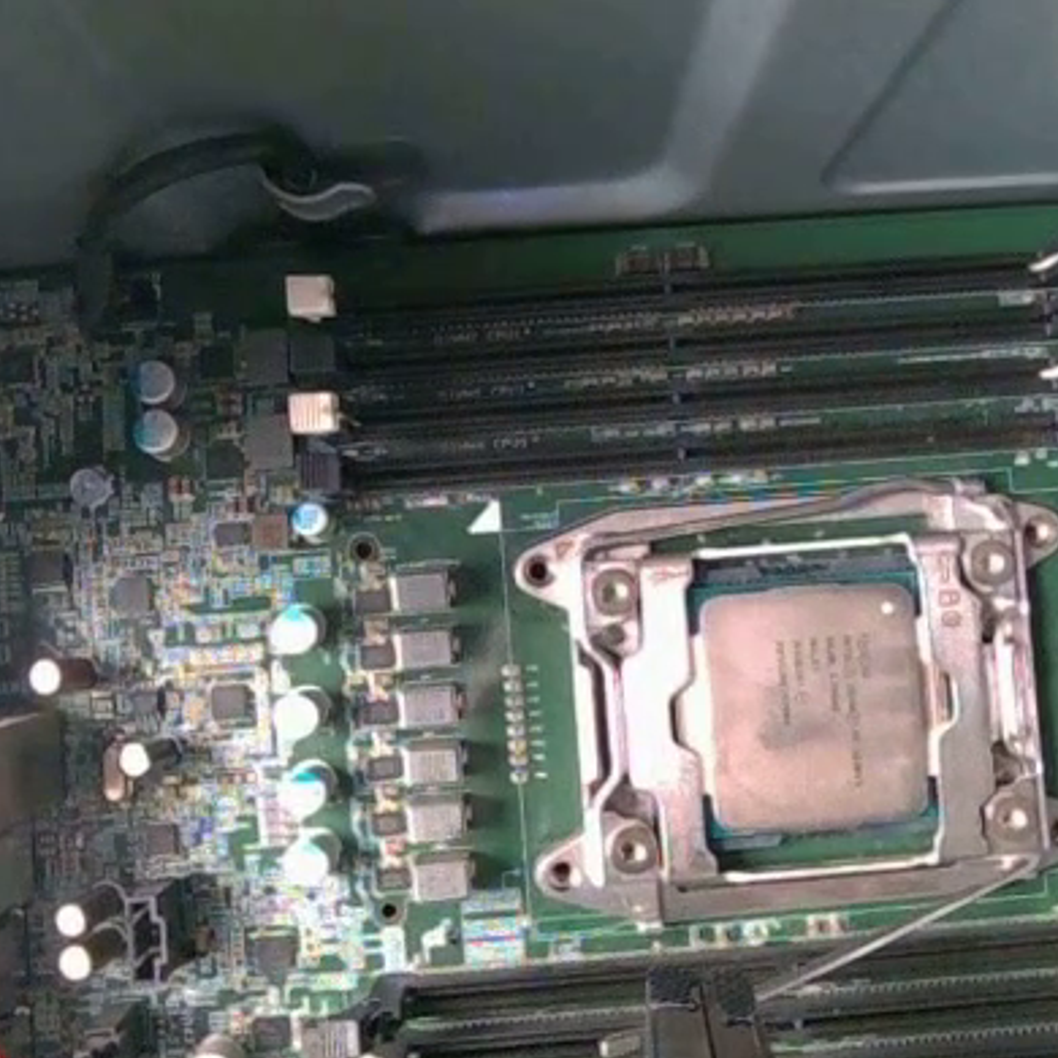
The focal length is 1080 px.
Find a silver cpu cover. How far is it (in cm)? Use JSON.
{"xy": [766, 701], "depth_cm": 19.2}
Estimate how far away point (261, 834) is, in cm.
19.6
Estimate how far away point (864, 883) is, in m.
0.197
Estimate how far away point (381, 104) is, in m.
0.157
